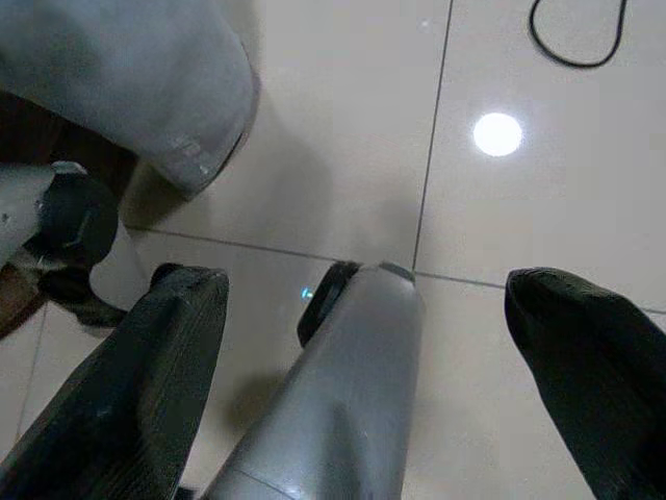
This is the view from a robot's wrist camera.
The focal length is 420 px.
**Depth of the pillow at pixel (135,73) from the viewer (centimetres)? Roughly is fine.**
About 40 cm.

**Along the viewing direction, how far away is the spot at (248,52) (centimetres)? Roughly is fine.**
About 67 cm.

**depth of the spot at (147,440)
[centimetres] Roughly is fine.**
About 6 cm.

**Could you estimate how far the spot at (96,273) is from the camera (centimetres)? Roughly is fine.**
About 42 cm.

